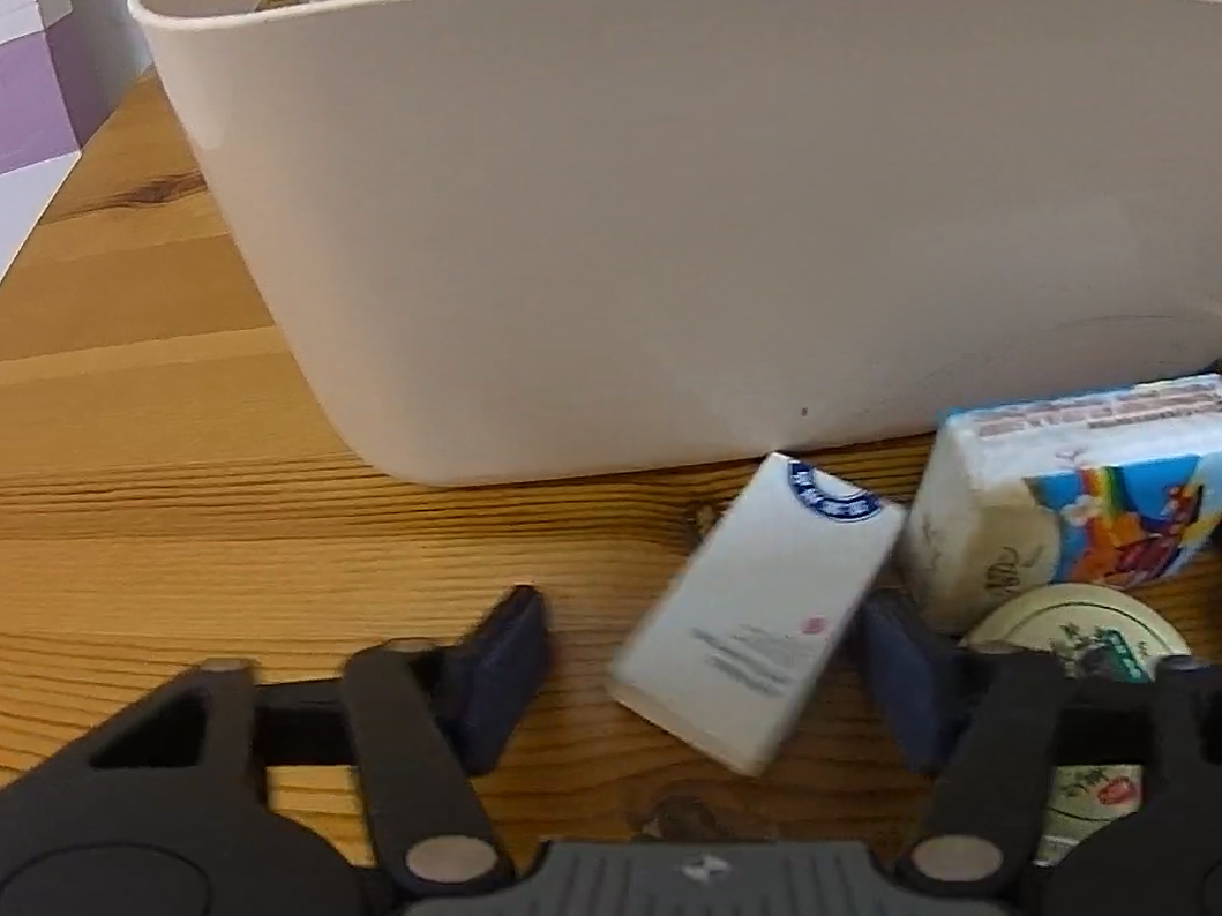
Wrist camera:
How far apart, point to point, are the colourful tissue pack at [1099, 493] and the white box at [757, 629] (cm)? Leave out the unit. 6.4
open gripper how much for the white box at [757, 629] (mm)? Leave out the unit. 30
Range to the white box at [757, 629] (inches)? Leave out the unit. 5.7
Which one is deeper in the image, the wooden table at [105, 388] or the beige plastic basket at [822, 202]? wooden table
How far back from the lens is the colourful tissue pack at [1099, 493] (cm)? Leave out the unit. 13.9
